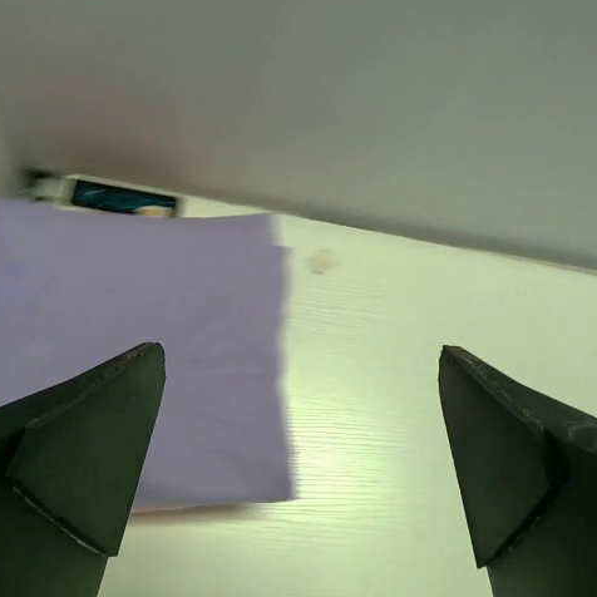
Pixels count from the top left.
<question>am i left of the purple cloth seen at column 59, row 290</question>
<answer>No</answer>
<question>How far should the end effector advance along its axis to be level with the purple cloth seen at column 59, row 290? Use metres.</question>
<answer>0.154 m forward.</answer>
